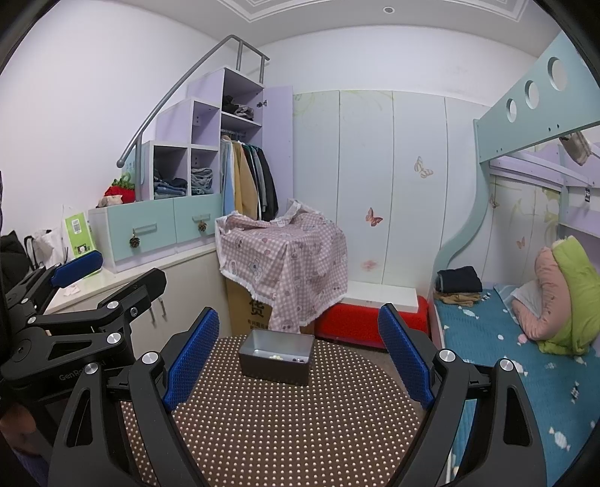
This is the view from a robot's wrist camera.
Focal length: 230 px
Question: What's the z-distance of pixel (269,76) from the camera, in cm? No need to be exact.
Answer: Somewhere near 163 cm.

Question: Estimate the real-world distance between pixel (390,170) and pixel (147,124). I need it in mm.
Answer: About 1527 mm, straight-line.

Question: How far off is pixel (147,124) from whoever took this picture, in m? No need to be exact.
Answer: Around 0.85 m.

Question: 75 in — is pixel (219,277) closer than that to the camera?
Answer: yep

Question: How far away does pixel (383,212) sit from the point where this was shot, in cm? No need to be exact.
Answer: Close to 156 cm.

